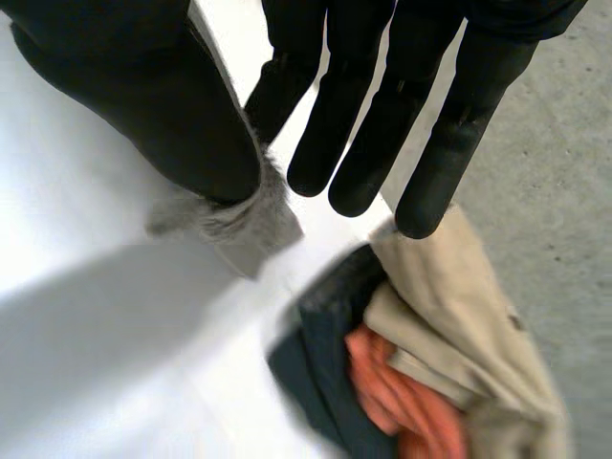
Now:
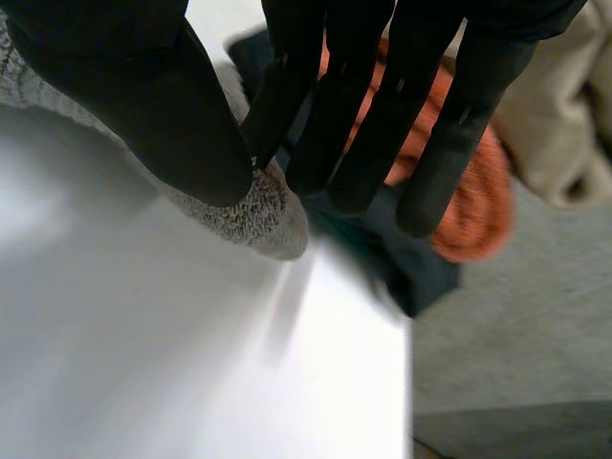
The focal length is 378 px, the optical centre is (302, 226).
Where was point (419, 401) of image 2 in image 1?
out of view
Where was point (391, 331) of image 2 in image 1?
out of view
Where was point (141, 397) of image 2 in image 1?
out of view
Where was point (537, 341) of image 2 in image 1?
out of view
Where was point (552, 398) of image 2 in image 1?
out of view
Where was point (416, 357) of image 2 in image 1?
out of view
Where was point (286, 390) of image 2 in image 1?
out of view
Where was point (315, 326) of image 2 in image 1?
out of view
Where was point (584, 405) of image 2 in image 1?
out of view
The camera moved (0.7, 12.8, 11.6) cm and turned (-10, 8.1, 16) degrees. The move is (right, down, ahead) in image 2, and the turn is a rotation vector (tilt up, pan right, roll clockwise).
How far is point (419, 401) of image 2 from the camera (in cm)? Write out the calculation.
Match in image 1: out of view, so can't triangulate
Depth ≈ 109.4 cm
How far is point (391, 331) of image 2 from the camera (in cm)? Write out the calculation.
Match in image 1: out of view, so can't triangulate
Depth ≈ 28.0 cm
